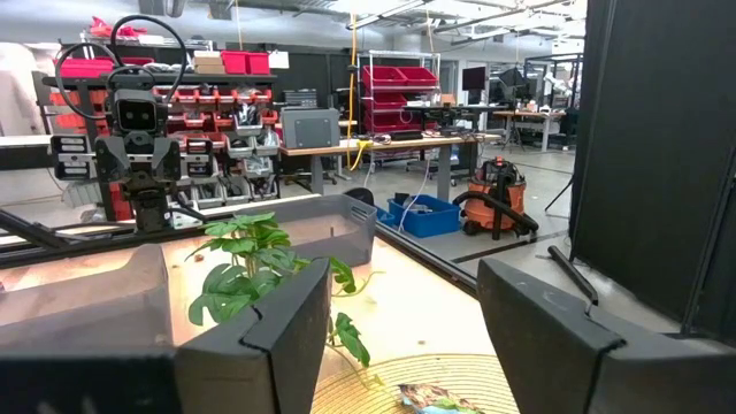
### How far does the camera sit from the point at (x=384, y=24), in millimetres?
I'd say 4898 mm.

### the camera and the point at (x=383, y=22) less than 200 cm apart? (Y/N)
N.

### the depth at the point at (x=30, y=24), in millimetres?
I'd estimate 3824 mm.

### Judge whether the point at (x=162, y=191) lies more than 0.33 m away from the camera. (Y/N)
Y.

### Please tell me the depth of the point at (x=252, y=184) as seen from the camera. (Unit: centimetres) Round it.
Looks like 233 cm.

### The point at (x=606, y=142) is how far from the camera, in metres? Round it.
Close to 2.13 m.

